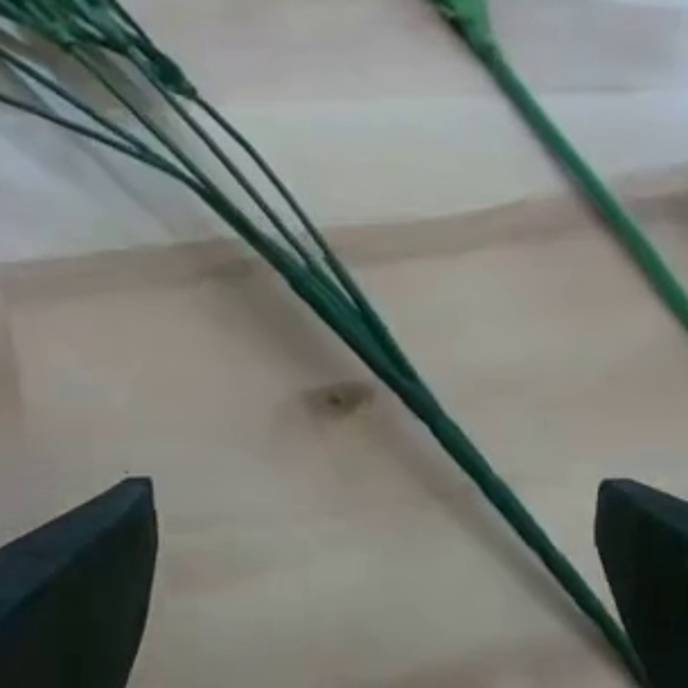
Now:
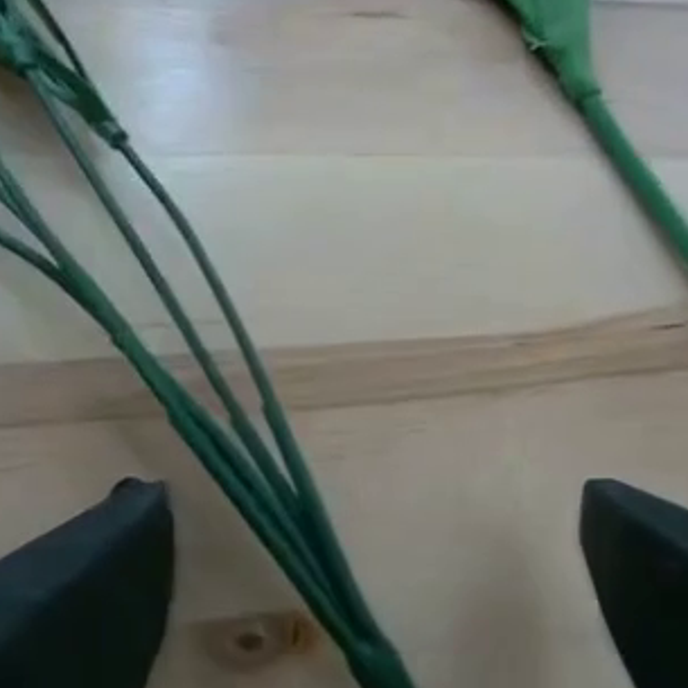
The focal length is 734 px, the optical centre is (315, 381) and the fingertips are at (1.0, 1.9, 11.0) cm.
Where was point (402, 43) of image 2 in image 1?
[352, 17]
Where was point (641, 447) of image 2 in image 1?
[544, 278]
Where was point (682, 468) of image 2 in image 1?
[570, 289]
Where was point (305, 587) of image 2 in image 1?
[378, 368]
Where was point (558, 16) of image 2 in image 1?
out of view
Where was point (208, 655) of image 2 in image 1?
[311, 408]
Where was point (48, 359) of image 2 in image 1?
[175, 242]
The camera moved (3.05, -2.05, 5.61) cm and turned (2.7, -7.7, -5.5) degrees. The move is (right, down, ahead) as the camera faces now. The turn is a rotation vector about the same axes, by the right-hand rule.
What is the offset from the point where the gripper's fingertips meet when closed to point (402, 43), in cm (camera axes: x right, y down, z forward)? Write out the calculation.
In image 1: (352, 17)
Lens distortion: small
Without the rotation = (352, 17) rotated by (-2.7, 7.7, 5.5) degrees = (483, 63)
Shift in x = 483 − 402 = 81 px
Pixels from centre = 483 − 315 = 168 px
Depth = (focal length × move right − pixels from centre × move ahead) / shift = (734 × 3.05 − 168 × 5.61) / 81 = (2238.7 − 942.48) / 81 = 1296.22 / 81 = 16.0 cm
Right of the camera = (x − centre x) × depth / focal length = (402 − 315) × 16.0 / 734 = 1.9 cm
Down from the camera = (y − centre y) × depth / focal length = (43 − 381) × 16.0 / 734 = -7.4 cm
From the fingertips = (right, down, depth) − fingertips = (1.9, -7.4, 16.0) − (1.0, 1.9, 11.0) = (0.9, -9.3, 5.0) cm
Between the fingers? no
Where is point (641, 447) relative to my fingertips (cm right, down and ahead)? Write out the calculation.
In image 1: (544, 278)
Lens distortion: small
Without the rotation = (544, 278) rotated by (-2.7, 7.7, 5.5) degrees = (664, 337)
Shift in y = 337 − 447 = -110 px
Pixels from centre = 337 − 381 = -44 px
Depth = (focal length × move down − pixels from centre × move ahead) / shift = (734 × (-2.05) − (-44) × 5.61) / (-110) = (-1504.7 − (-246.84)) / (-110) = -1257.86 / (-110) = 11.4 cm
Right of the camera = (x − centre x) × depth / focal length = (641 − 315) × 11.4 / 734 = 5.1 cm
Down from the camera = (y − centre y) × depth / focal length = (447 − 381) × 11.4 / 734 = 1.0 cm
From the fingertips = (right, down, depth) − fingertips = (5.1, 1.0, 11.4) − (1.0, 1.9, 11.0) = (4.1, -0.9, 0.4) cm
Between the fingers? maybe
